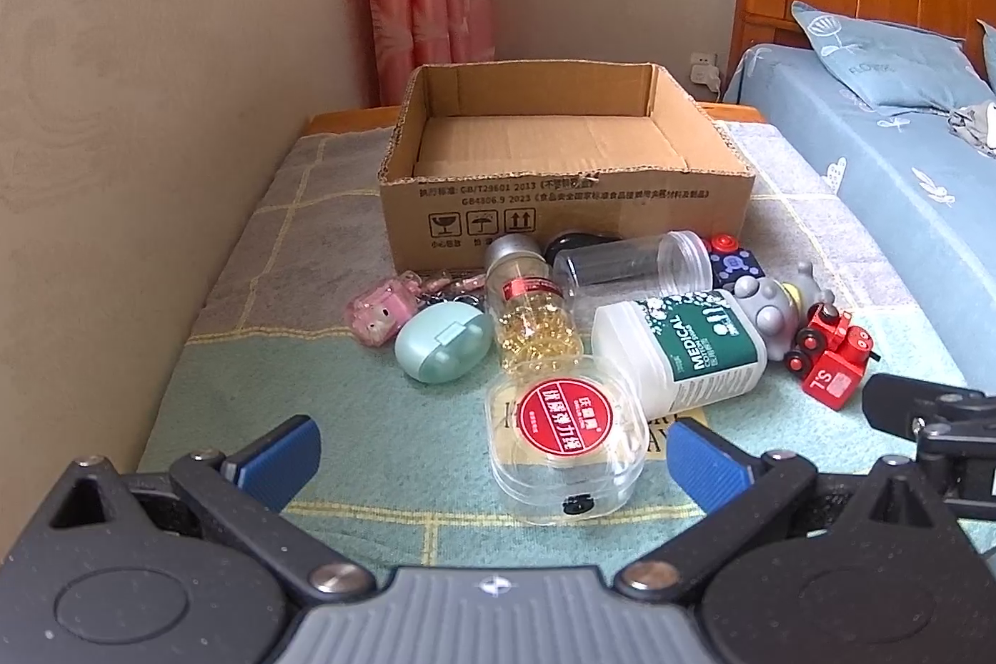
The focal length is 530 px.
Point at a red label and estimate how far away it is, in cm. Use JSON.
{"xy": [567, 444], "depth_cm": 22.7}
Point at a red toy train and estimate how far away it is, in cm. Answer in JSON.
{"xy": [830, 362], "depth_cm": 25.9}
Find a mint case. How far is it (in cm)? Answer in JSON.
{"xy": [442, 346], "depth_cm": 29.8}
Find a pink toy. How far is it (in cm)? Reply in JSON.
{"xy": [380, 312], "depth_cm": 31.6}
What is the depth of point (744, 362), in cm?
25.8
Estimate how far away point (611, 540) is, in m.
0.228
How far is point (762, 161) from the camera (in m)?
0.493
